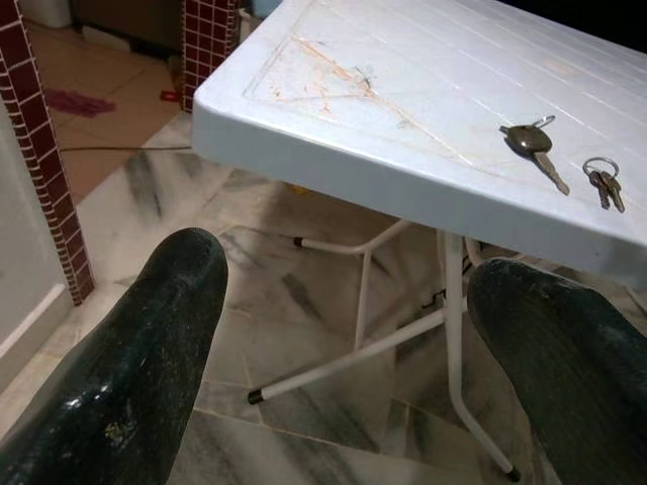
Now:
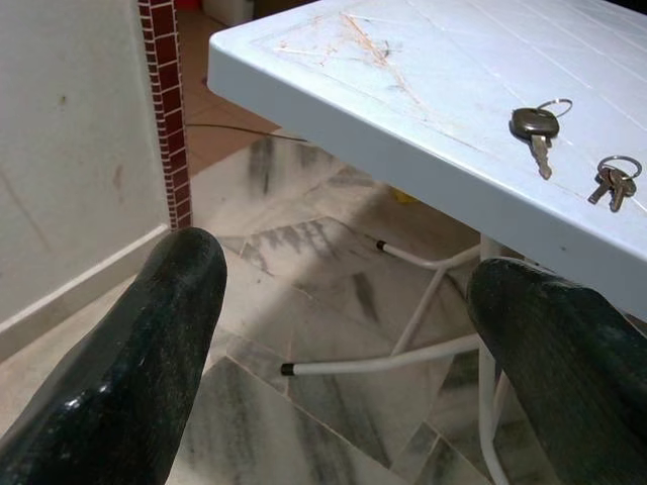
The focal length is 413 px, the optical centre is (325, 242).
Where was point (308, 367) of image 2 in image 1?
[276, 387]
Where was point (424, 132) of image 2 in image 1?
[462, 172]
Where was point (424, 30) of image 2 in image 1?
[372, 47]
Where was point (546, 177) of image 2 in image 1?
[566, 193]
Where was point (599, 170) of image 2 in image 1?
[587, 173]
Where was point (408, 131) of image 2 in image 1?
[452, 174]
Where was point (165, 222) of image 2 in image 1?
[60, 282]
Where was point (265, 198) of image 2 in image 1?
[162, 222]
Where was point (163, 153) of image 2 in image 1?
[44, 205]
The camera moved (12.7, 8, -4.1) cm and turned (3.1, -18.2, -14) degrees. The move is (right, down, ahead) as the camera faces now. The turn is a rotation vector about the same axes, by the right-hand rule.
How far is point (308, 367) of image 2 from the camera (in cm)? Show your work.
In image 1: (276, 387)
Lens distortion: small
With the camera's turn undone = (276, 387) rotated by (-3.1, 18.2, 14) degrees = (370, 412)
Shift in x = 370 - 308 = 62 px
Pixels from centre = 370 - 325 = 45 px
Depth = (focal length * move right - pixels from centre * move ahead) / shift = (413 * 12.7 - 45 * (-4.1)) / 62 = (5245.1 - (-184.5)) / 62 = 5429.6 / 62 = 87.6 cm
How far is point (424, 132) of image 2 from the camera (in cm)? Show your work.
In image 1: (462, 172)
Lens distortion: small
With the camera's turn undone = (462, 172) rotated by (-3.1, 18.2, 14) degrees = (642, 243)
Shift in x = 642 - 424 = 218 px
Pixels from centre = 642 - 325 = 317 px
Depth = (focal length * move right - pixels from centre * move ahead) / shift = (413 * 12.7 - 317 * (-4.1)) / 218 = (5245.1 - (-1299.7)) / 218 = 6544.8 / 218 = 30.0 cm
